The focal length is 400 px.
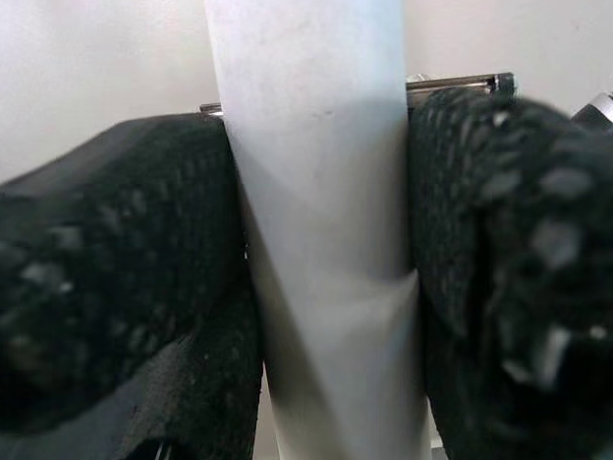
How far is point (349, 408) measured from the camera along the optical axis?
3.01 inches

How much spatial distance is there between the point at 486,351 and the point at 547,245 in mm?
18

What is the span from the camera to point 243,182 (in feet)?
0.23

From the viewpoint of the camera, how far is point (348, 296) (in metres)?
0.07

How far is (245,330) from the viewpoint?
7.1 cm

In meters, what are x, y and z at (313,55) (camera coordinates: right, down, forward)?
(0.001, -0.027, 0.061)

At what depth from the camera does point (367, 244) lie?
67 millimetres

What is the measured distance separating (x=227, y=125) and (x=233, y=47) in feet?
0.04

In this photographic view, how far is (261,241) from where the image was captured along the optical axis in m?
0.07

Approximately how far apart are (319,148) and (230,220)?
0.063ft

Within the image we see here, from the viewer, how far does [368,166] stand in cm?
6.4

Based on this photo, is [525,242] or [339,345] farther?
[339,345]

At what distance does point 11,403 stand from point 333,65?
0.235 feet

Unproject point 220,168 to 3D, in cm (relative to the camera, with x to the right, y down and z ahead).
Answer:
(-1.4, -1.0, 6.3)

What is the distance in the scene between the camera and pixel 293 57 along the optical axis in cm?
6.1

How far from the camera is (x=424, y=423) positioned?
0.277 ft

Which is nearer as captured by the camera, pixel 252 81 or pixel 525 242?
pixel 525 242

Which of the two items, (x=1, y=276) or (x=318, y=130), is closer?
(x=1, y=276)

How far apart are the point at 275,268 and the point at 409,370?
0.03 m

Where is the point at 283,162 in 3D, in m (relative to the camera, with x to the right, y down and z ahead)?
(-0.004, -0.011, 0.065)

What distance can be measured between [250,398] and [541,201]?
0.06 metres
